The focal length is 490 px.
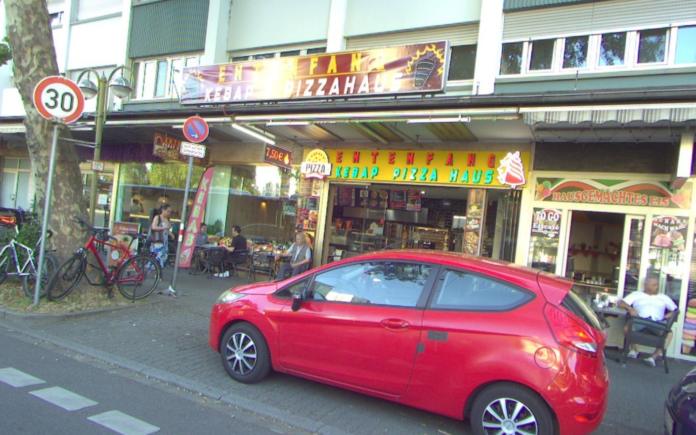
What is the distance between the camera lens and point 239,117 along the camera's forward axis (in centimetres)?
978

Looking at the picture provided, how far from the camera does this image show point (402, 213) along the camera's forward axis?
15709 millimetres

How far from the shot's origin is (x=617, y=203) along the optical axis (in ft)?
28.1

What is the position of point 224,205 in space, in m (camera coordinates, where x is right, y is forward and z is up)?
(-3.36, 13.12, 0.31)

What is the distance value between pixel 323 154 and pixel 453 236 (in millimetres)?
6331

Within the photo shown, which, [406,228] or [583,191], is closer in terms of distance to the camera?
[583,191]

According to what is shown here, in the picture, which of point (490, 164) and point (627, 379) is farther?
point (490, 164)

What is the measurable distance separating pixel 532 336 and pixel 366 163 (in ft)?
24.4

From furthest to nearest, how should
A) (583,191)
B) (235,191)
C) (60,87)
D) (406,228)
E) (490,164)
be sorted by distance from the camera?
(406,228) > (235,191) > (490,164) > (583,191) > (60,87)

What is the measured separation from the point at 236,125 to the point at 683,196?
809cm

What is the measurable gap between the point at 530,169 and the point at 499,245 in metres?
4.12

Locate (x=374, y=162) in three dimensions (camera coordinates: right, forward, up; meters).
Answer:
(0.57, 10.66, 1.14)

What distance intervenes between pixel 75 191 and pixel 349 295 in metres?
4.60

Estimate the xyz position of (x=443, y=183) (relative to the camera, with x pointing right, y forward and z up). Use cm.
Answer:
(190, 992, 65)

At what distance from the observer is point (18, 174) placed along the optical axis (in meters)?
17.6

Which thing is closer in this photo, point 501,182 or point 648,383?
point 648,383

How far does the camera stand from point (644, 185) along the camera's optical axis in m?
8.35

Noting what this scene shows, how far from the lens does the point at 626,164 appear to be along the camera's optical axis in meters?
8.49

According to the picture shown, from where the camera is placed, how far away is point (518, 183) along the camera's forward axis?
918 cm

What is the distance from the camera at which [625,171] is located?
8.48 meters

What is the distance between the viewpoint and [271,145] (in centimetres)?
1040

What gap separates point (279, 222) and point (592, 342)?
12.2 meters

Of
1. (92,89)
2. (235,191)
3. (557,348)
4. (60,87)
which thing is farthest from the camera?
(235,191)
